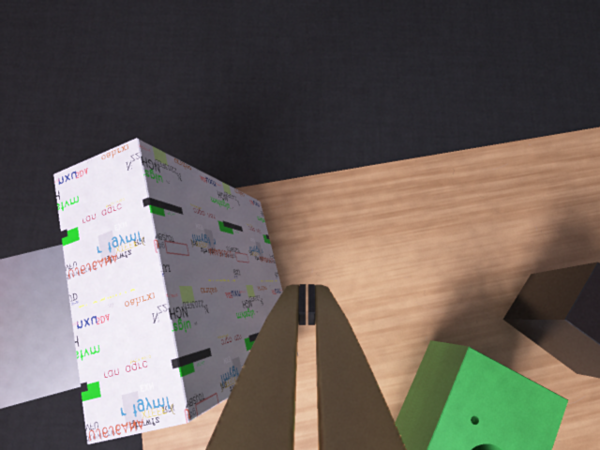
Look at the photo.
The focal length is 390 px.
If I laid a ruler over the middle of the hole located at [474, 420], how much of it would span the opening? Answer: About 0.5 centimetres
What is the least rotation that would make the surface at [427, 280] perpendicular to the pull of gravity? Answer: About 0°
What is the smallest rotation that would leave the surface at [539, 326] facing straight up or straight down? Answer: About 90°
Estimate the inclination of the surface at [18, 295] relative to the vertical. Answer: About 90°
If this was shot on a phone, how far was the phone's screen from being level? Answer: About 14°
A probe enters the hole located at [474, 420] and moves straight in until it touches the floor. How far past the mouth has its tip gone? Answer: About 0.4 centimetres
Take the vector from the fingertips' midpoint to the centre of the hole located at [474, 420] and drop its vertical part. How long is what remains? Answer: About 12.3 centimetres
